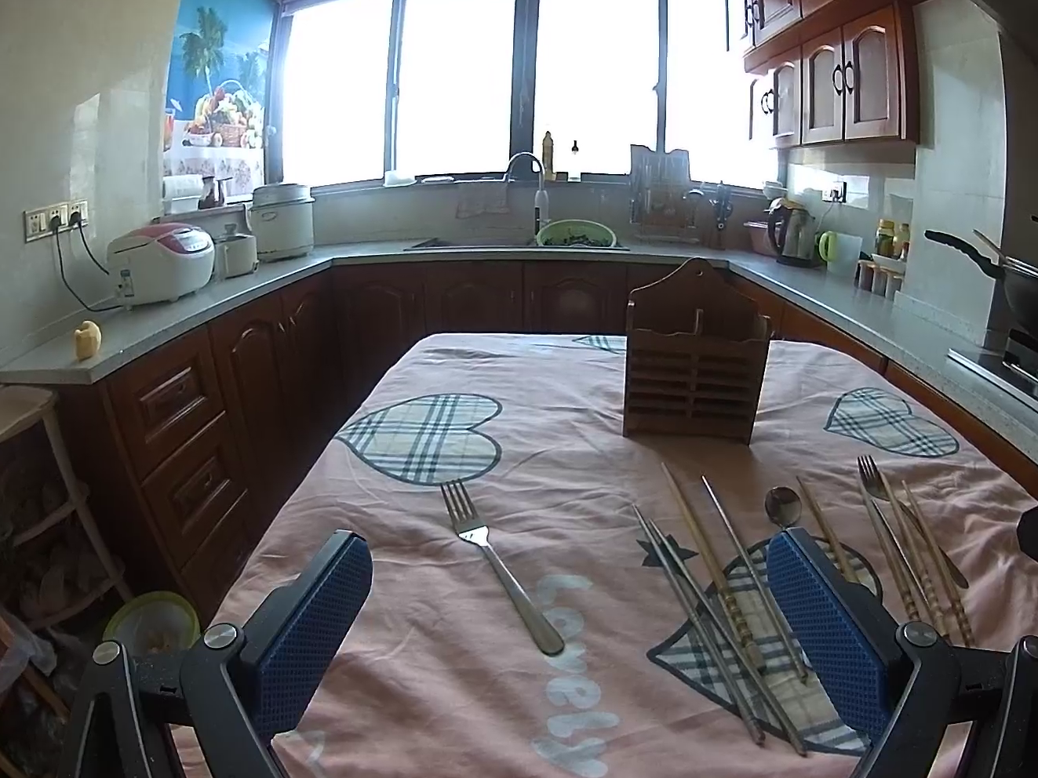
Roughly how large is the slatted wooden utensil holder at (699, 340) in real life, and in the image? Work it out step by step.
True span ≈ 19.0 cm
Edge pixels: (690, 434), (703, 259)
Span in pixels = √((703 - 690)² + (434 - 259)²) = 175 px
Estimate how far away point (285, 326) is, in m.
1.28
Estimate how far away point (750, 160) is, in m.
2.09
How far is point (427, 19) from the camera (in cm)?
179.5
